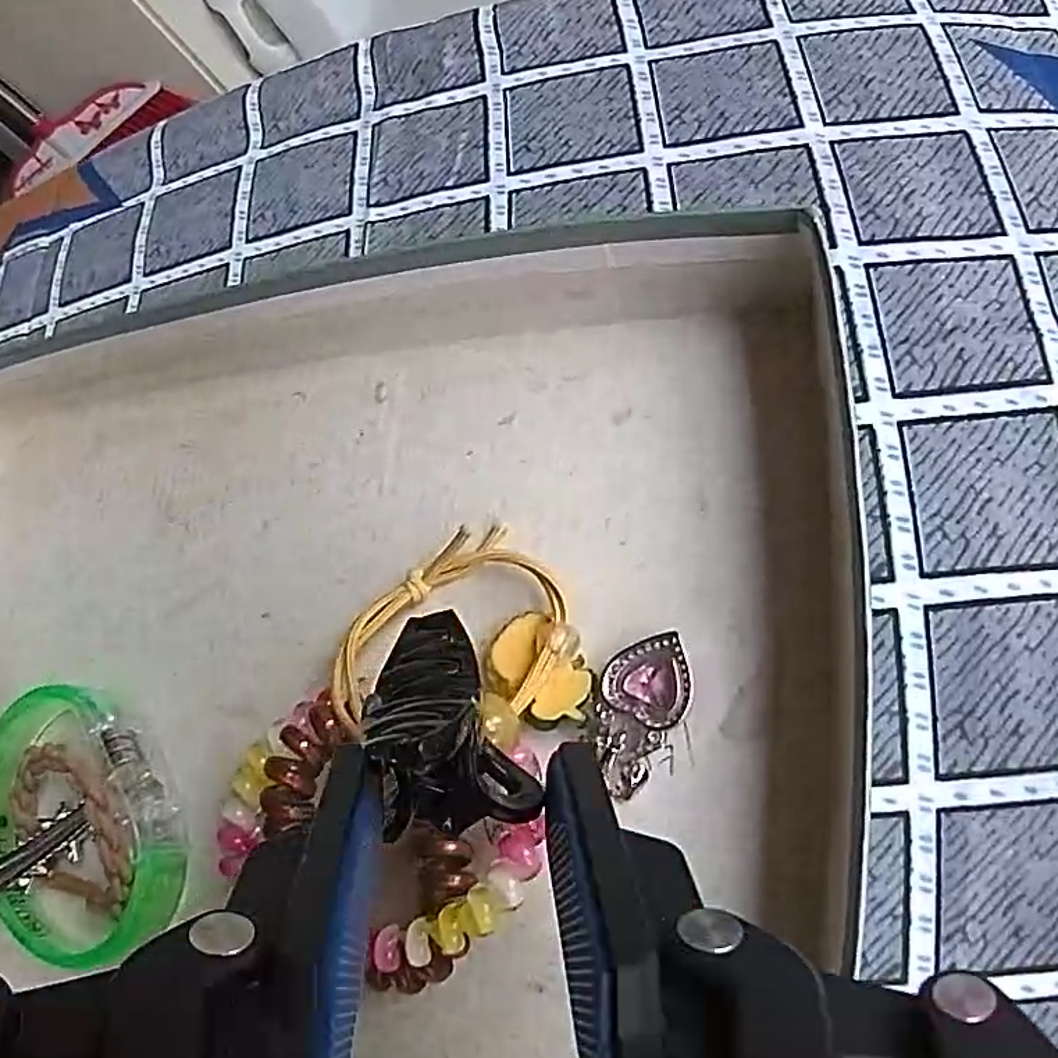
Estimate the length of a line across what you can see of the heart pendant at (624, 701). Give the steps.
Actual size: about 1.7 cm
Opposite edges: (597, 686), (673, 730)
Apparent size = sqrt((673 - 597)^2 + (730 - 686)^2) = 88 px
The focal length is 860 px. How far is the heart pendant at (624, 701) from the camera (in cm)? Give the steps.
Distance from the camera = focal length * actual size / apparent size = 860 * 1.7 / 88 = 16.6 cm
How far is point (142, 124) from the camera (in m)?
1.003
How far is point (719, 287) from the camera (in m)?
0.170
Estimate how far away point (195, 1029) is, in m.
0.062
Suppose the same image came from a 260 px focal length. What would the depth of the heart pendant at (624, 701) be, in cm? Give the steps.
Distance from the camera = focal length * actual size / apparent size = 260 * 1.7 / 88 = 5.0 cm
